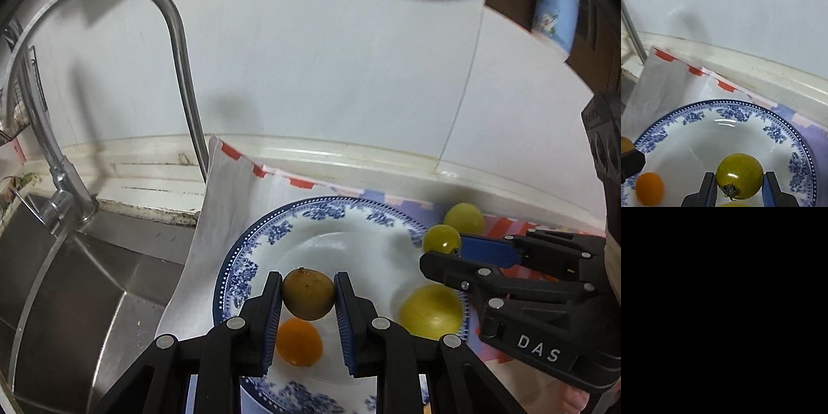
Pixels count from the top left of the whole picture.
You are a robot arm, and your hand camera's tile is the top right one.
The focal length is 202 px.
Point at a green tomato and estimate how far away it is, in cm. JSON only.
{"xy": [740, 176], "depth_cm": 10.7}
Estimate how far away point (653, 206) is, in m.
0.18
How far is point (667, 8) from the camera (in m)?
0.27
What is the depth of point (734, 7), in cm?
19.7
